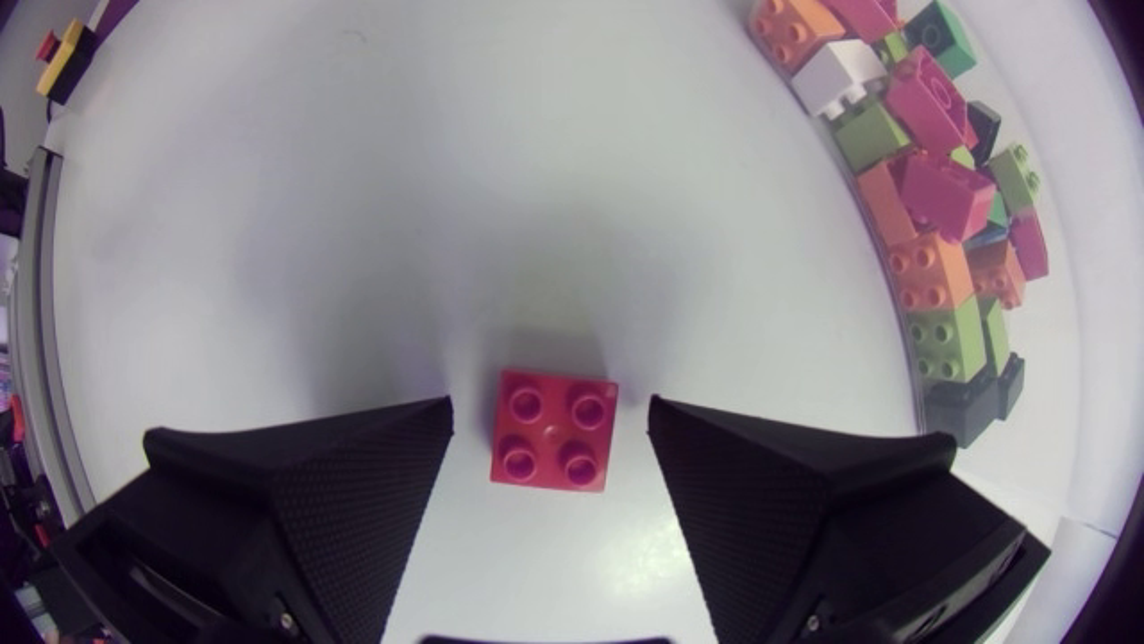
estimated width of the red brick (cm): 3
